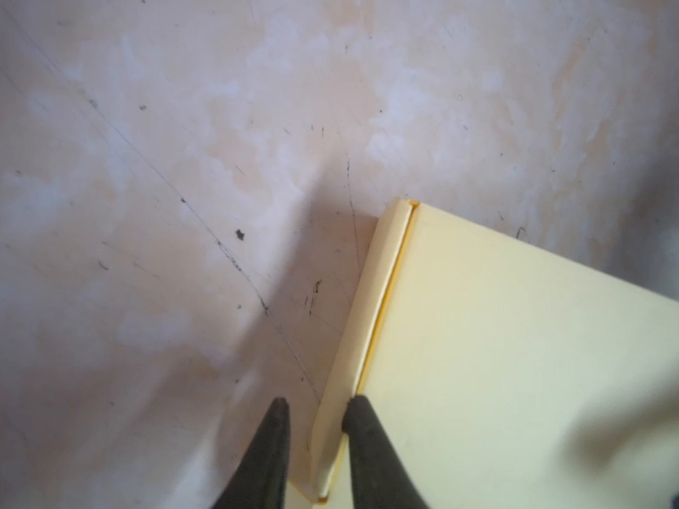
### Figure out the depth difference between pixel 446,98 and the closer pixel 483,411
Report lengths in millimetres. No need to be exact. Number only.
43

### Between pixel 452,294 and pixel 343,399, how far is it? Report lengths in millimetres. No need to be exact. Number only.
53

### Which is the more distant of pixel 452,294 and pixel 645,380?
pixel 645,380

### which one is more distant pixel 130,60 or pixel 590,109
pixel 590,109

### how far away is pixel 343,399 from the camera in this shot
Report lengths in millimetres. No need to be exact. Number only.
100

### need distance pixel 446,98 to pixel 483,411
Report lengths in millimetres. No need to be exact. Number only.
141

